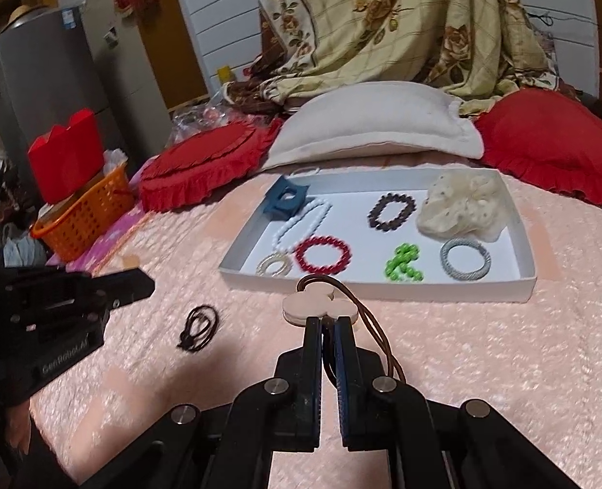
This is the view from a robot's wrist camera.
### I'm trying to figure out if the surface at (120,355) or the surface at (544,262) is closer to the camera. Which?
surface at (544,262)

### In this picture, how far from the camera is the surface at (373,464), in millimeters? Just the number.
166

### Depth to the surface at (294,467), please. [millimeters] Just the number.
178

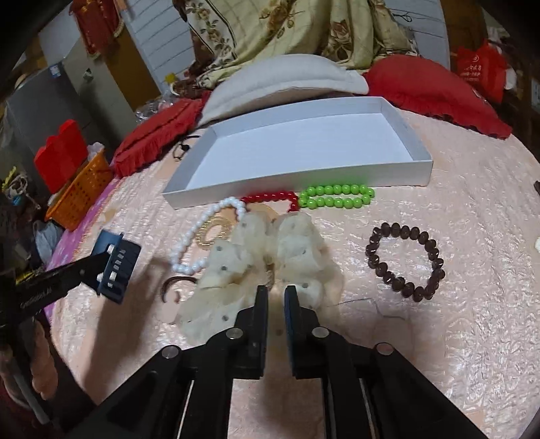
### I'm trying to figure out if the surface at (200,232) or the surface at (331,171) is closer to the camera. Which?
surface at (331,171)

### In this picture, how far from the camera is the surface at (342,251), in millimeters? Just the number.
167

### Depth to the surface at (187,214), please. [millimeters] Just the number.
263

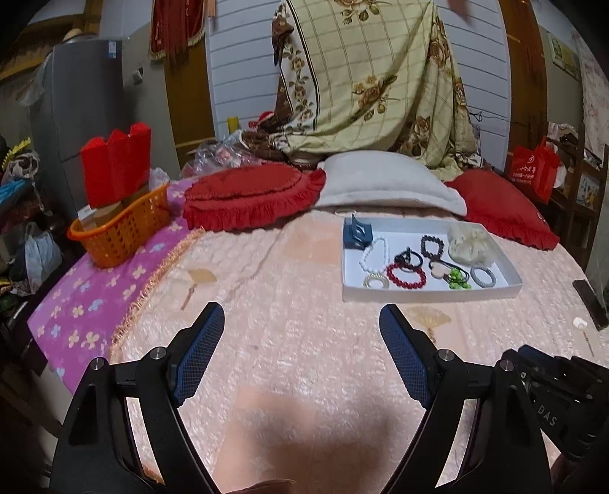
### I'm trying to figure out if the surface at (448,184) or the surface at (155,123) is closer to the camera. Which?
surface at (448,184)

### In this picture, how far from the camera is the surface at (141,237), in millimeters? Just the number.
524

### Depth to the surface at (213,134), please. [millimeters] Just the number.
1246

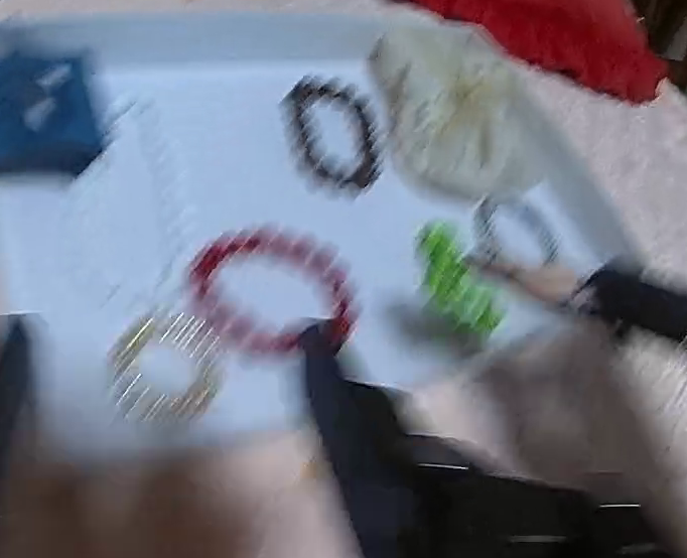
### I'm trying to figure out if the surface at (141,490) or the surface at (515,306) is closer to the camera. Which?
surface at (141,490)

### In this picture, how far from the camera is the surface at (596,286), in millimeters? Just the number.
205

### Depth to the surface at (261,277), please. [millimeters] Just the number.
269

